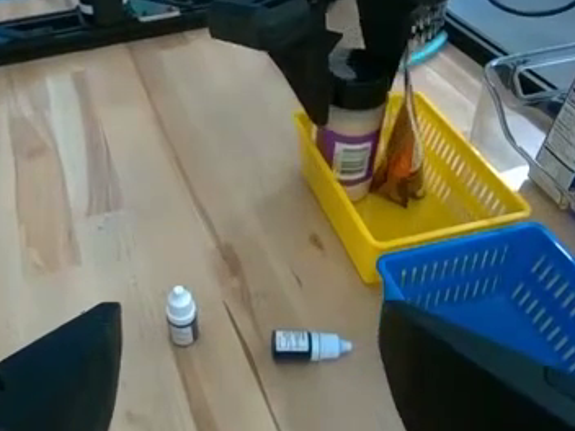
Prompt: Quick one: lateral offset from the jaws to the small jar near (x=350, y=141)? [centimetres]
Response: Roughly 8.5 centimetres right for the small jar near (x=350, y=141).

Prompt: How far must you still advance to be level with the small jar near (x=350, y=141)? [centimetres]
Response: About 27.9 centimetres along the axis.

